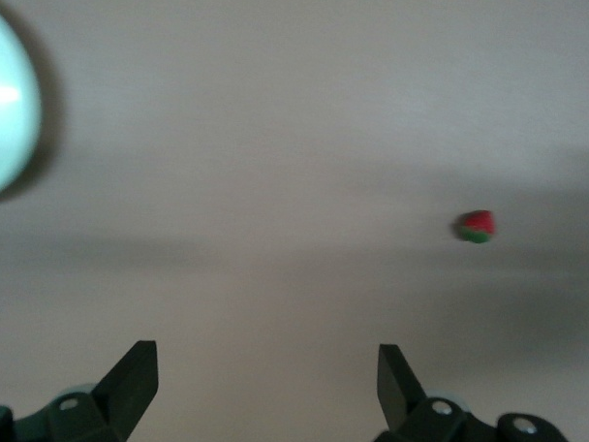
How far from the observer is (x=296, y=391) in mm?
426

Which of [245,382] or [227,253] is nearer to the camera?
[227,253]

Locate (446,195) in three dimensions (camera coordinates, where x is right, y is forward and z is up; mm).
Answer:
(157, 390, 27)

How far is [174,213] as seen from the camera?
1.218ft

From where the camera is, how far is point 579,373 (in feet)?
1.481

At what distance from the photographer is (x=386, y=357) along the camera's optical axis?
13.7 cm

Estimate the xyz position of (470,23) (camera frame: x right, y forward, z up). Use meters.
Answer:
(0.167, 0.355, 0.187)

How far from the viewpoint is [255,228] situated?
38.1 cm

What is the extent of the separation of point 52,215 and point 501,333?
0.498 m

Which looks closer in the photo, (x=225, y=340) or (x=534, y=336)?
(x=225, y=340)

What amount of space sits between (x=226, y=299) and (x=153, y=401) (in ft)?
0.486

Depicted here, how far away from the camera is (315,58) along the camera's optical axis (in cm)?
35.0

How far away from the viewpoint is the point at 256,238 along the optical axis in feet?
1.258

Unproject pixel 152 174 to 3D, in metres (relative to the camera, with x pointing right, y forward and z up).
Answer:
(-0.137, 0.361, 0.045)

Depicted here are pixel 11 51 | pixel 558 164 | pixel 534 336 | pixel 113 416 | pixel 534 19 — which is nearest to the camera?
pixel 113 416

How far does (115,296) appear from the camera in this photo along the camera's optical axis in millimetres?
385

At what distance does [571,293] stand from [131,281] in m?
0.486

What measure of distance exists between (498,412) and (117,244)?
1.577ft

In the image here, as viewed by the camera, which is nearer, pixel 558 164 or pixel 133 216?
pixel 133 216

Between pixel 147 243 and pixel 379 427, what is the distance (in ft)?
1.125

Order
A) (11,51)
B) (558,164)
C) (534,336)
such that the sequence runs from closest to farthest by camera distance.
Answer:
(11,51) < (558,164) < (534,336)

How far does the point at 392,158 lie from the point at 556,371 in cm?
33.4

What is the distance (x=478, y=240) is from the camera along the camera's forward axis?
379 millimetres
